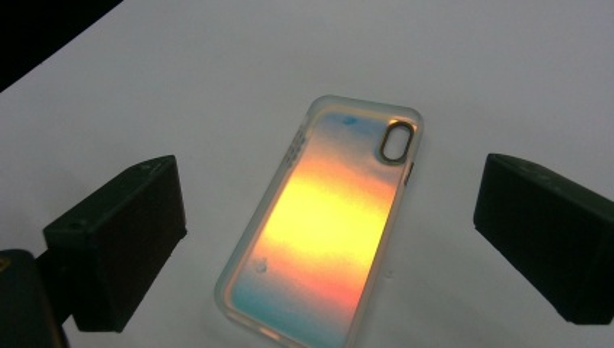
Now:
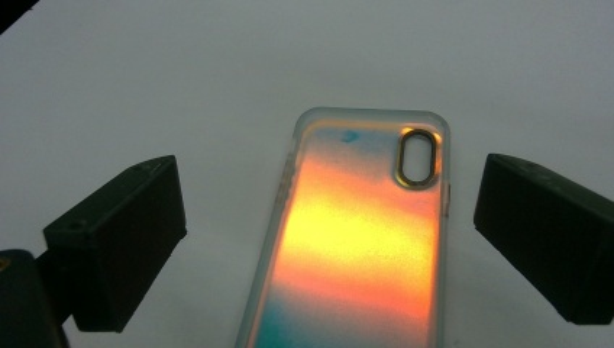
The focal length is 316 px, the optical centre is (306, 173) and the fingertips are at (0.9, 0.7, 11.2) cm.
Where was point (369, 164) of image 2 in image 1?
[360, 143]
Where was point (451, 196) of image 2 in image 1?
[412, 171]
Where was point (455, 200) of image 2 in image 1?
[416, 175]
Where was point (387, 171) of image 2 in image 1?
[371, 149]
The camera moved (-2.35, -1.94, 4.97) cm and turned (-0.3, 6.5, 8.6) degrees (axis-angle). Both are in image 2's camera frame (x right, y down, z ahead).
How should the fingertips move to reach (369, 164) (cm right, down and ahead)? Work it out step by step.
Match in image 1: (360, 143)
Lens distortion: small
Corrected for the turn = (360, 143) rotated by (0.3, -6.5, -8.6) degrees = (319, 137)
Shift in x = 319 - 369 = -50 px
Pixels from centre = 319 - 306 = 13 px
Depth = (focal length · move right - pixels from centre · move ahead) / shift = (316 · (-2.35) - 13 · 4.97) / (-50) = (-742.6 - 64.61) / (-50) = -807.21 / (-50) = 16.1 cm
Right of the camera = (x - centre x) · depth / focal length = (369 - 306) · 16.1 / 316 = 3.2 cm
Down from the camera = (y - centre y) · depth / focal length = (164 - 173) · 16.1 / 316 = -0.5 cm
From the fingertips = (right, down, depth) - fingertips = (3.2, -0.5, 16.1) - (0.9, 0.7, 11.2) = (2.3, -1.2, 4.9) cm
Between the fingers? no
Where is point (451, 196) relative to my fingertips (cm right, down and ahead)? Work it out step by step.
Match in image 1: (412, 171)
Lens distortion: small
Corrected for the turn = (412, 171) rotated by (0.3, -6.5, -8.6) degrees = (372, 157)
Shift in x = 372 - 451 = -79 px
Pixels from centre = 372 - 306 = 66 px
Depth = (focal length · move right - pixels from centre · move ahead) / shift = (316 · (-2.35) - 66 · 4.97) / (-79) = (-742.6 - 328.02) / (-79) = -1070.62 / (-79) = 13.6 cm
Right of the camera = (x - centre x) · depth / focal length = (451 - 306) · 13.6 / 316 = 6.2 cm
Down from the camera = (y - centre y) · depth / focal length = (196 - 173) · 13.6 / 316 = 1.0 cm
From the fingertips = (right, down, depth) - fingertips = (6.2, 1.0, 13.6) - (0.9, 0.7, 11.2) = (5.3, 0.3, 2.4) cm
Between the fingers? no
